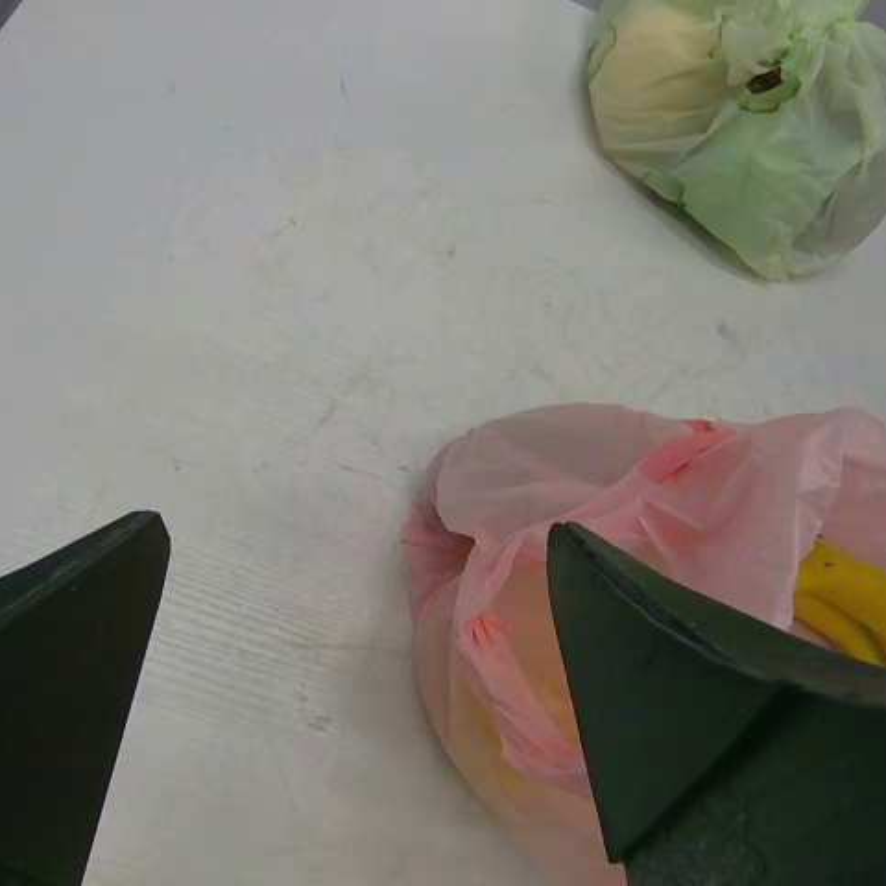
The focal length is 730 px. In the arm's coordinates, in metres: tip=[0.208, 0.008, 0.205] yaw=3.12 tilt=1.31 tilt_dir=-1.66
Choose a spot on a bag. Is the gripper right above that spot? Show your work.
Bag: at (761, 111)
Going straight down, the gripper lands at: (253, 658)
Error right in the picture ≈ 0.271 m
Error up in the picture ≈ 0.325 m
Picture right, in the arm's axes = (cos(yaw), sin(yaw)) = (cos(3.12), sin(3.12)) = (-1.000, 0.022)
Picture up, in the arm's axes = (-sin(yaw), cos(yaw)) = (-0.022, -1.000)
Move = error right × picture right + error up × picture up = 0.271 × (-1.000, 0.022) + 0.325 × (-0.022, -1.000) = (-0.278, -0.319) m
Goal = tip + move = (0.208, 0.008) + (-0.278, -0.319) = (-0.070, -0.311) m
Distance to move = √((-0.278)² + (-0.319)²) = 0.423 m
Lined up (within 0.02 m)? 0.423 ≥ 0.02, so no
